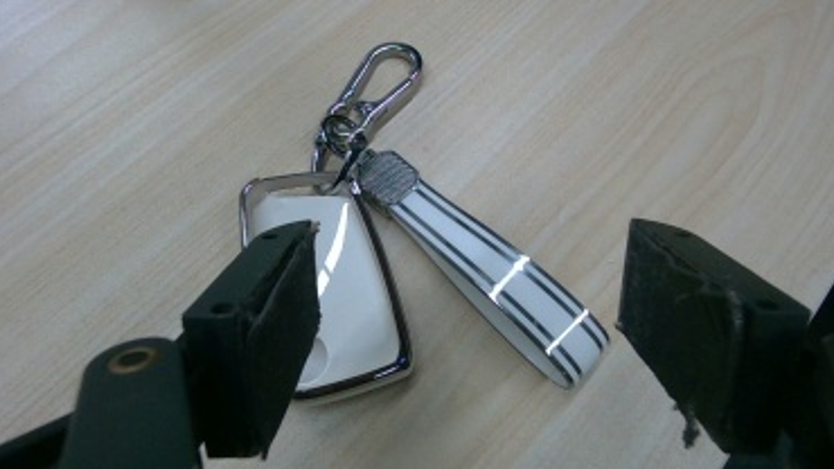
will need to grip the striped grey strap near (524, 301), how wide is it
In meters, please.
About 0.018 m.
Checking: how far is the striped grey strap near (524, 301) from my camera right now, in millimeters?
132 mm.
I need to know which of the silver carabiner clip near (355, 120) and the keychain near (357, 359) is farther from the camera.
I'd go with the silver carabiner clip.
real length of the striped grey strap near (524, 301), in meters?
It measures roughly 0.090 m.
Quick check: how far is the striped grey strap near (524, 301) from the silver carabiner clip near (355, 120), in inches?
That's roughly 3.4 in.
